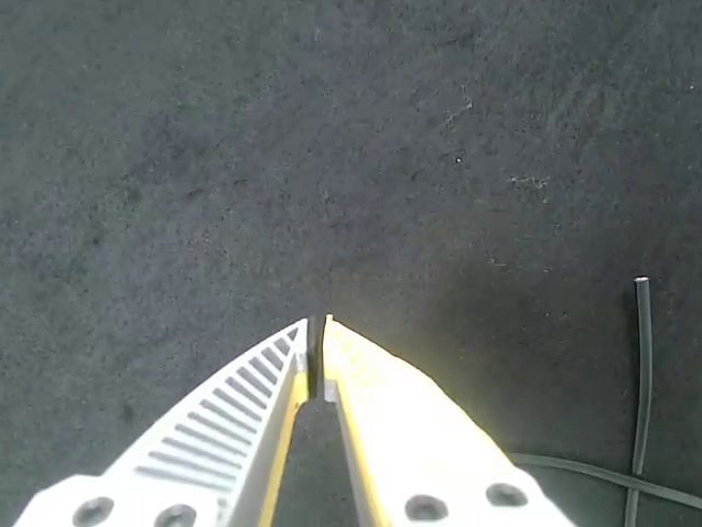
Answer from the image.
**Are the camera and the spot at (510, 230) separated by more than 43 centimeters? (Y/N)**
N.

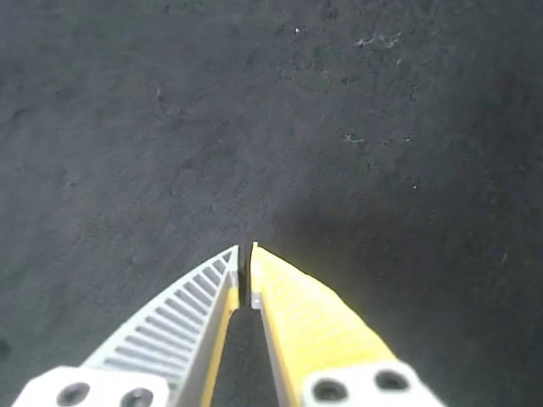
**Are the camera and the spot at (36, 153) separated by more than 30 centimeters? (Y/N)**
N.

